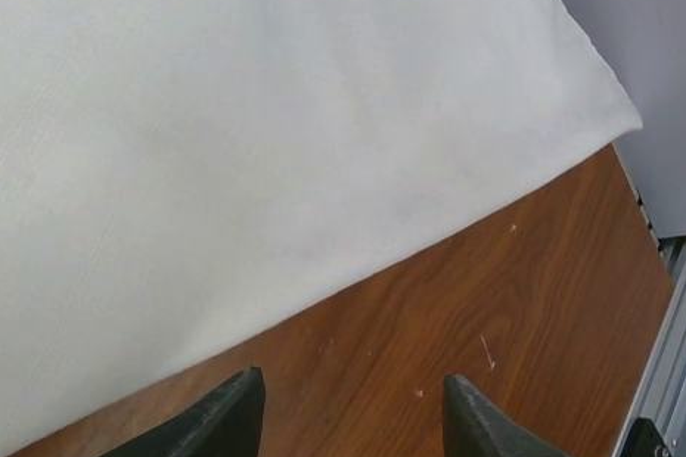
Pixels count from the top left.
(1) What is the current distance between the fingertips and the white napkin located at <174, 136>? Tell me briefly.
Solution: The white napkin located at <174, 136> is located 132 mm from the end effector's fingertips.
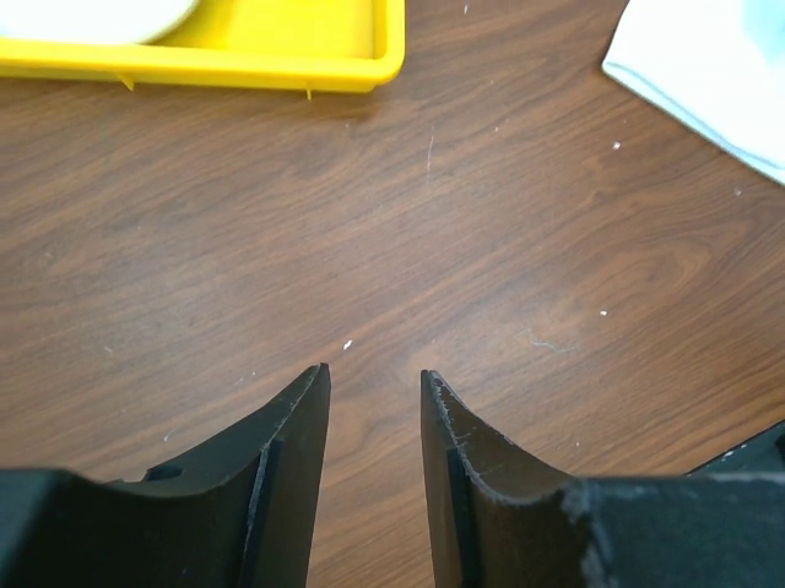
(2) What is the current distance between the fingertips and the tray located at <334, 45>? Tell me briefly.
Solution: The tray located at <334, 45> is located 307 mm from the end effector's fingertips.
